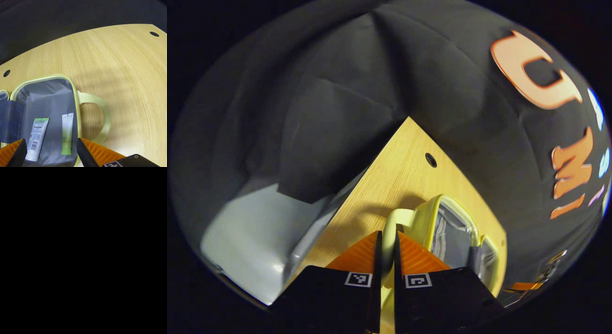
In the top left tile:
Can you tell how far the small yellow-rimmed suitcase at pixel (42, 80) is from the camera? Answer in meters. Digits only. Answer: 0.299
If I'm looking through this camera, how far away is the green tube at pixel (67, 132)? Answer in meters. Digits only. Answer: 0.237
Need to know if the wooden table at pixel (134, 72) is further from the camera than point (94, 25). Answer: No.
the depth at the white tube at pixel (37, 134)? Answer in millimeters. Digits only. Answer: 236
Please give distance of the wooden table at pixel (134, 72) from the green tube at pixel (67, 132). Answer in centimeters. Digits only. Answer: 29.4
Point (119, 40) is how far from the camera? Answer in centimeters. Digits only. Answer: 44.9
